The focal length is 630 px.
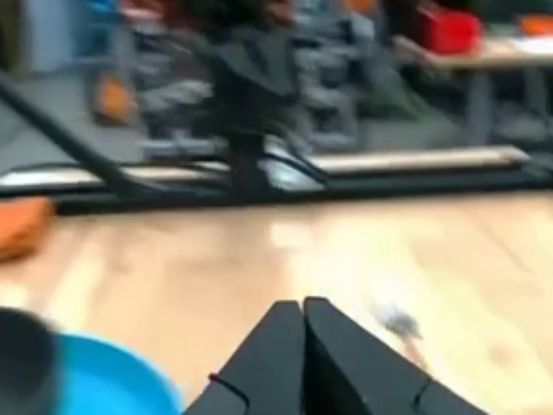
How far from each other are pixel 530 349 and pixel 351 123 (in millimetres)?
1995

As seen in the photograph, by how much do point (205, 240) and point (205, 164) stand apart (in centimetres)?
20.4

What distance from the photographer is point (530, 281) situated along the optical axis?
54.9 cm

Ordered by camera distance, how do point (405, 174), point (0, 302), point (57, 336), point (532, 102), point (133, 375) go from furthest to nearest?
point (532, 102) → point (405, 174) → point (0, 302) → point (133, 375) → point (57, 336)

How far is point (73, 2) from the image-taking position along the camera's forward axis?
485.6 centimetres

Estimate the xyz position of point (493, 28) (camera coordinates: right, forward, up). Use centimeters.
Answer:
(89.4, 267.6, 74.1)

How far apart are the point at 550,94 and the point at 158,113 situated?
83.39 inches

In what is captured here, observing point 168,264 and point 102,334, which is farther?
point 168,264

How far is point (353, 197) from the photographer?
739 mm

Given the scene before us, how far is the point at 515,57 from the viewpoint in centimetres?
230.1

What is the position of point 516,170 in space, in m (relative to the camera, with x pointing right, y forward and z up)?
(0.286, 0.774, 0.044)

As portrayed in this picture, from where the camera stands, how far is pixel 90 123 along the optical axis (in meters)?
3.741

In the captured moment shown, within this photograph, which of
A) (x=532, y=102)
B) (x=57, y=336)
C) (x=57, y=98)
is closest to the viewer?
(x=57, y=336)

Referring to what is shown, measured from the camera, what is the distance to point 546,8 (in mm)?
2689

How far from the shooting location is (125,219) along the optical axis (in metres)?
0.710

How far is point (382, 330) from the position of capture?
1.591 ft

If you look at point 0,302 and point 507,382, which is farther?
point 0,302

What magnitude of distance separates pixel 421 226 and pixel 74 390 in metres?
0.402

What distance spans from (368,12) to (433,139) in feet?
4.138

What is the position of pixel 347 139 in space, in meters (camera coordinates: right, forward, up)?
(0.264, 2.413, 0.257)

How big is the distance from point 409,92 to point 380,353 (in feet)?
12.178

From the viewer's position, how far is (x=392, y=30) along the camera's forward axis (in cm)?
273.7

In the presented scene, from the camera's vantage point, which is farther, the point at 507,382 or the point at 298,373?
the point at 507,382
